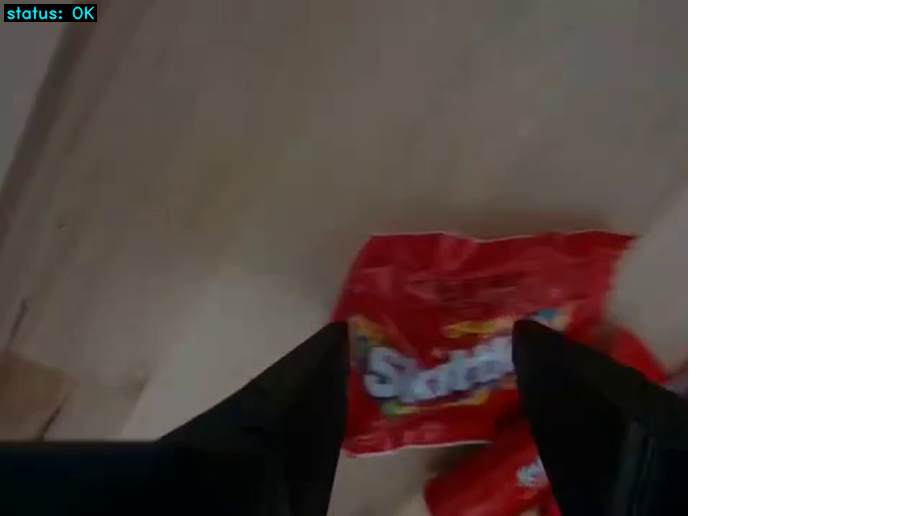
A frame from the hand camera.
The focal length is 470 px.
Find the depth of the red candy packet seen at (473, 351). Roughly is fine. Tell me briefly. It's roughly 12cm from the lens.
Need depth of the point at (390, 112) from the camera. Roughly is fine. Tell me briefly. About 11cm.
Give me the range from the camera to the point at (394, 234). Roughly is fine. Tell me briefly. It's roughly 12cm from the lens.
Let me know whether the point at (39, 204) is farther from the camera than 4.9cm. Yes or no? Yes
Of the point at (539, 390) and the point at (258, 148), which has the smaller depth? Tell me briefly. The point at (539, 390) is in front.
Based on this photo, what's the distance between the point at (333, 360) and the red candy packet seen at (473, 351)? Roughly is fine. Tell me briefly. It comes to 5cm.
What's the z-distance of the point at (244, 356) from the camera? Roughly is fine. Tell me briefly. Roughly 13cm.
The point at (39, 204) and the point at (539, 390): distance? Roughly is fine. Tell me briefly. Just about 12cm.
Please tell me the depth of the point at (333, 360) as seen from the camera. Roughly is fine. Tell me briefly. The camera is 9cm from the point at (333, 360).
